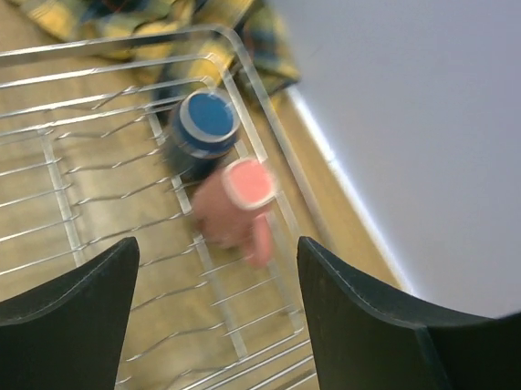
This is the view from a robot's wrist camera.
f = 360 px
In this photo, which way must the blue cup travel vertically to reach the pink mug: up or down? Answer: Down
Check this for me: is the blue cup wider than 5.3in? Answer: Nope
